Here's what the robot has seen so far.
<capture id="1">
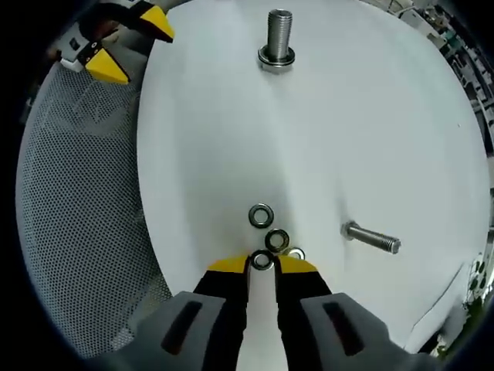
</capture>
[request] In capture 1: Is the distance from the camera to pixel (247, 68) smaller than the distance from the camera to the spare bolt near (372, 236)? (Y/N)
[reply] N
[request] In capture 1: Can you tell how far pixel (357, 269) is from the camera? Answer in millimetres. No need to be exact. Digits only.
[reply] 117
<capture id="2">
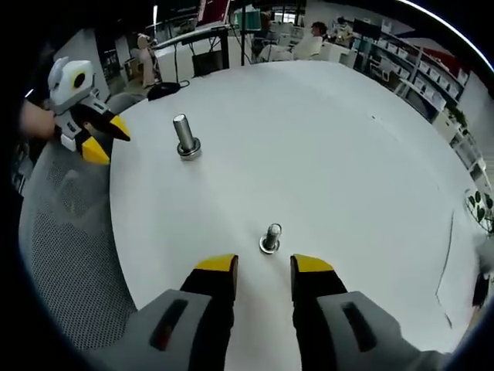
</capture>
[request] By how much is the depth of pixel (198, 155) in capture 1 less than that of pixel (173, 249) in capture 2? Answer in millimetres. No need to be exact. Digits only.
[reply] 21
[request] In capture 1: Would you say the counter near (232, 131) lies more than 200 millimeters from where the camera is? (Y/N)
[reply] N
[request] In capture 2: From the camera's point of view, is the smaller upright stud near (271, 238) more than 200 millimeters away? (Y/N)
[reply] N
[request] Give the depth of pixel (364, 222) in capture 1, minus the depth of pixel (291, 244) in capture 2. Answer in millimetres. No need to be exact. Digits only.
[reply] -40
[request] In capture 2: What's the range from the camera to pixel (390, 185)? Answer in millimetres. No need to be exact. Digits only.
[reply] 206
